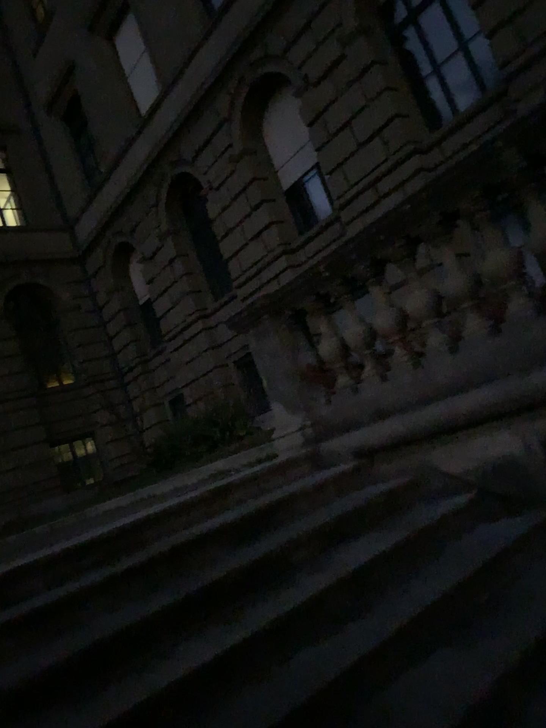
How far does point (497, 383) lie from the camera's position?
9.48ft

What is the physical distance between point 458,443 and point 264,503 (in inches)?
41.0

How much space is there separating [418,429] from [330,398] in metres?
0.88

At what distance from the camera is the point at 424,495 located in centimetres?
309

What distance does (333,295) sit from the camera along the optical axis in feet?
12.6

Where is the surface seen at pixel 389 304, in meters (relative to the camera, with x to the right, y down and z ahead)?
(0.69, -0.30, 3.54)

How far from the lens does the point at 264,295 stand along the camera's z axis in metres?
4.10

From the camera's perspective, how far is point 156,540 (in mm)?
2809

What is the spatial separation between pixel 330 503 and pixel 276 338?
144 centimetres

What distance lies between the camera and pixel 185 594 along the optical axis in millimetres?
2330

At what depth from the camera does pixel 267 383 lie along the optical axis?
13.9 ft

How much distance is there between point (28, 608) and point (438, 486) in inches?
78.8

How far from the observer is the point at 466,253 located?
10.2 ft

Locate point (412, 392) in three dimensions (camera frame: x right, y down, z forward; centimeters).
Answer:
(80, 21, 344)

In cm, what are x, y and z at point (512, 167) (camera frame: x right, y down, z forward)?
(111, -87, 279)

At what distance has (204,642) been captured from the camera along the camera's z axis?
200 centimetres
